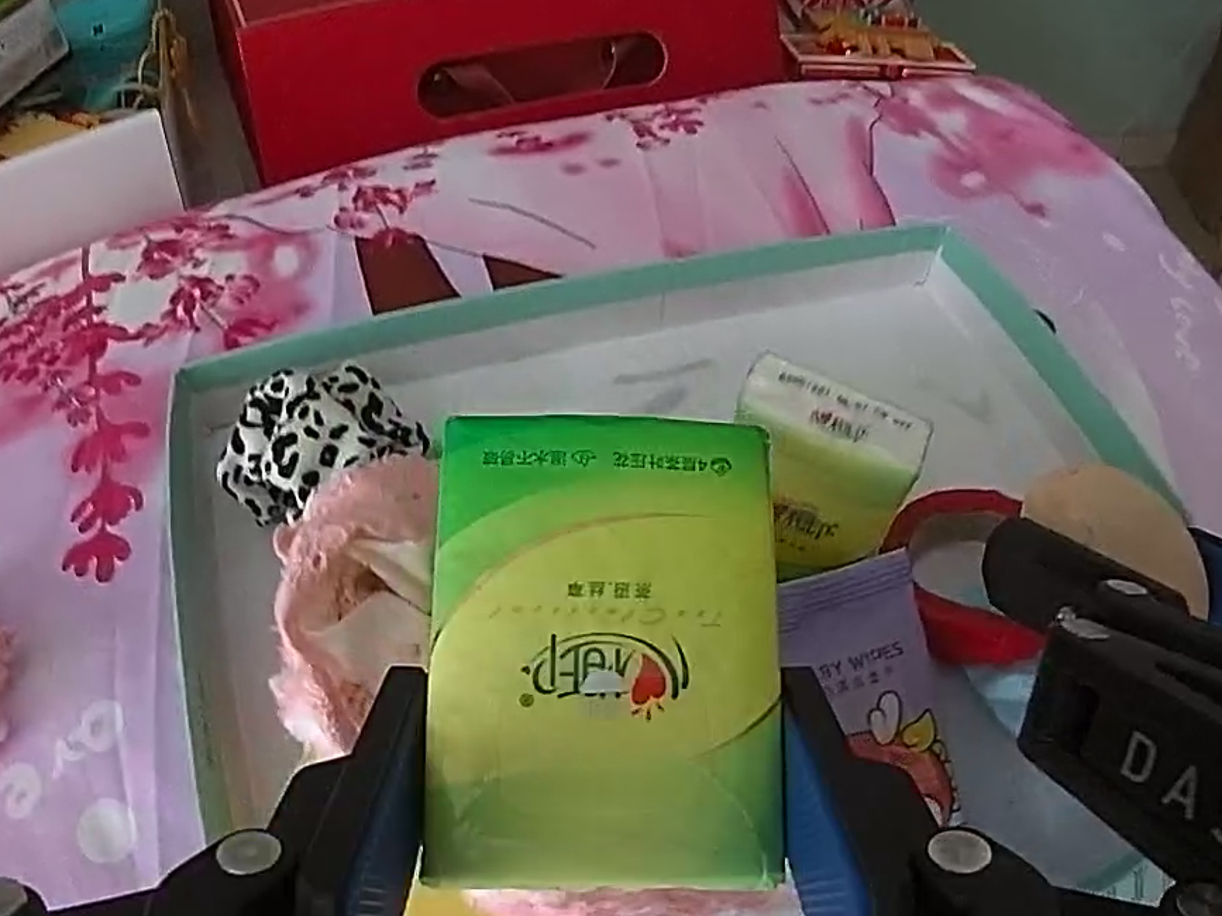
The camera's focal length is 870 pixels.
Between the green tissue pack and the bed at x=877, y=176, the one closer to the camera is the green tissue pack.
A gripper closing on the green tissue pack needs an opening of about 44 millimetres.
